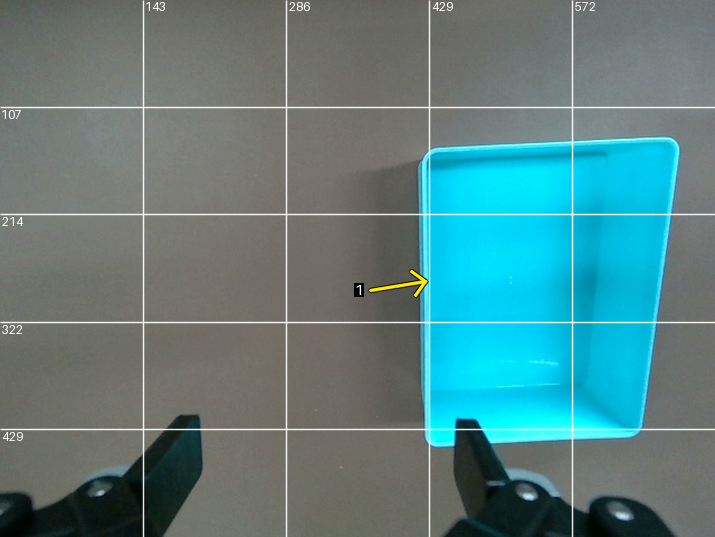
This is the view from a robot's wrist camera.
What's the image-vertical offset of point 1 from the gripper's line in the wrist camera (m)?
up by 0.017
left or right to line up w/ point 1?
right
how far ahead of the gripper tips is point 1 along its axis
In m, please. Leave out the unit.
0.275
